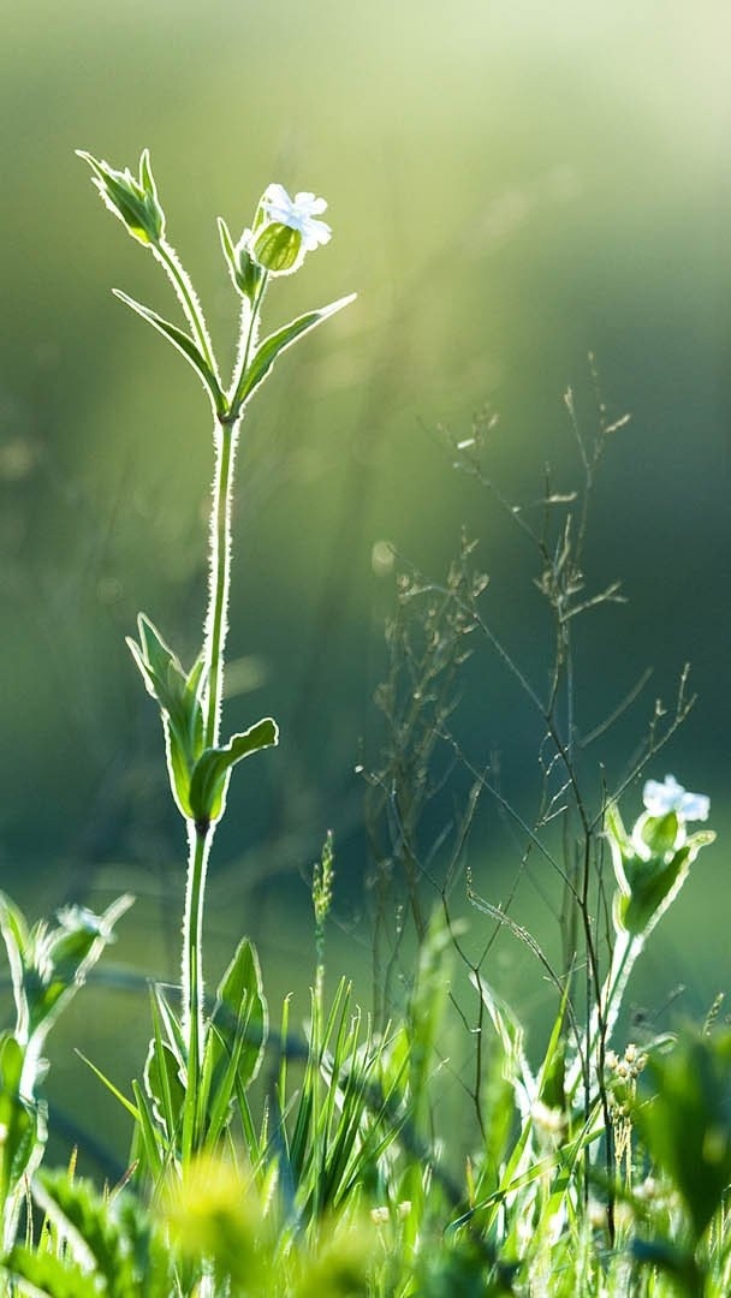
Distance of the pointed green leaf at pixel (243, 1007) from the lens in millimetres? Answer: 735
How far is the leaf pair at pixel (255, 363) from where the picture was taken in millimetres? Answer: 699
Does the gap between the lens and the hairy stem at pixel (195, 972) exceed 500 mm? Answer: yes
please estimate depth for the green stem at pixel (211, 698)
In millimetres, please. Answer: 679
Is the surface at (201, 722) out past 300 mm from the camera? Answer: yes
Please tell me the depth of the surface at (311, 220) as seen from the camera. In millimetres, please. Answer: 706
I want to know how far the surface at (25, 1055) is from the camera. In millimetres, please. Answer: 681
